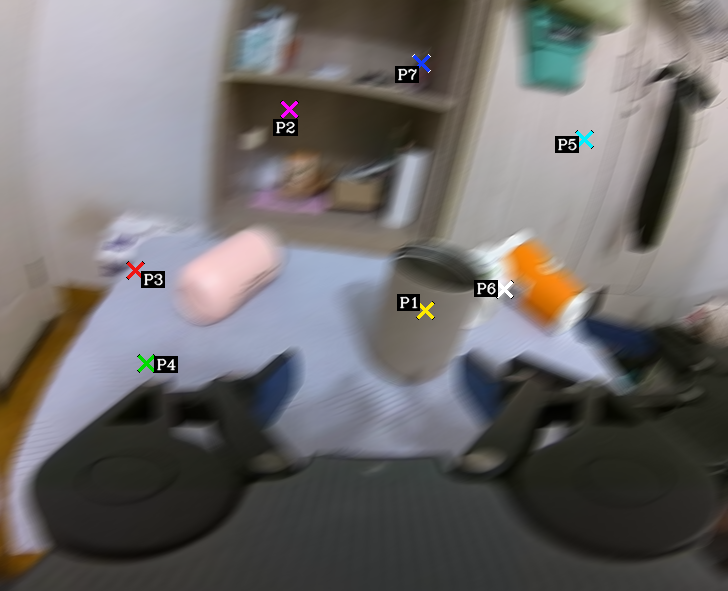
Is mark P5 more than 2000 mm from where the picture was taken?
Nope
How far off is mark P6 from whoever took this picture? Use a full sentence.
The camera is separated from mark P6 by 400 mm.
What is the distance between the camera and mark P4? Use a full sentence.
Mark P4 is at a depth of 251 mm.
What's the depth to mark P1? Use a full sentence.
Mark P1 appears at a camera distance of 255 mm.
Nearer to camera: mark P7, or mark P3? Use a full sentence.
Of mark P7 and mark P3, the shallower in depth is mark P3.
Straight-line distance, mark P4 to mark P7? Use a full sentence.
The estimated distance from mark P7 to mark P4 is 913 mm.
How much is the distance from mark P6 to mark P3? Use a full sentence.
The real-world distance between mark P6 and mark P3 is approximately 436 mm.
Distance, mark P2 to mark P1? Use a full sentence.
distance from mark P2 to mark P1 is roughly 820 mm
